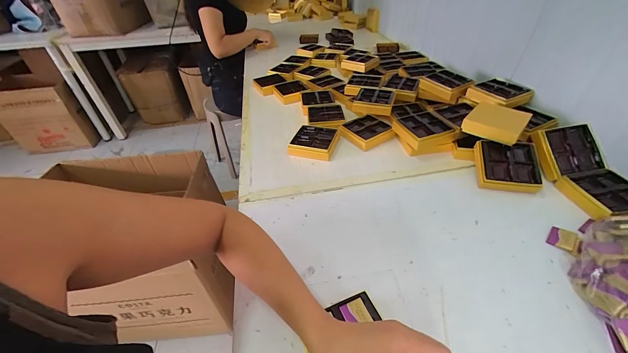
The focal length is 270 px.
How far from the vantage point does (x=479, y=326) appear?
0.346 m

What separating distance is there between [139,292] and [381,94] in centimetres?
90.8

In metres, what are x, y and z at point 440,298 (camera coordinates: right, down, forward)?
(0.174, 0.167, 0.373)

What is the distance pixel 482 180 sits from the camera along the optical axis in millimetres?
516

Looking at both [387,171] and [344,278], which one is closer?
[344,278]

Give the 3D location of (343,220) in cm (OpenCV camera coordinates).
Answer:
(5.3, 7.7, 48.1)

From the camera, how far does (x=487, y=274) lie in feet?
1.313

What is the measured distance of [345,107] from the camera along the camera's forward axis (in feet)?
2.681

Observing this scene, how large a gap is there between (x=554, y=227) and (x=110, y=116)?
2.834 m

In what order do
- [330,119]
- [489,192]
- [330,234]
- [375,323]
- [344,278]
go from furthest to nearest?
[330,119]
[489,192]
[330,234]
[344,278]
[375,323]

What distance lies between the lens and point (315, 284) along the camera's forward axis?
0.394m

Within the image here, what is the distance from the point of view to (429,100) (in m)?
0.766

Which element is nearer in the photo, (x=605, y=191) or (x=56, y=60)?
(x=605, y=191)

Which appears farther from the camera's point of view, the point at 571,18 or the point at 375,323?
the point at 571,18

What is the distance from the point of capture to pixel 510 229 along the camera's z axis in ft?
1.506

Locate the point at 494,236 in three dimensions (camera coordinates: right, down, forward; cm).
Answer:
(29.6, 9.9, 44.6)

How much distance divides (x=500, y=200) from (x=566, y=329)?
230 mm

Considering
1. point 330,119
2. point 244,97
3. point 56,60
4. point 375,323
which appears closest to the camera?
point 375,323

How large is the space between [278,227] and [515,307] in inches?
14.28

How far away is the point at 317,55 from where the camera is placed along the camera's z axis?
1.139 meters

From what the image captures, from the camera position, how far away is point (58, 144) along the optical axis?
2167mm

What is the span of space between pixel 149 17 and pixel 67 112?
1.013 metres

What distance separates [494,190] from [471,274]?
8.02 inches
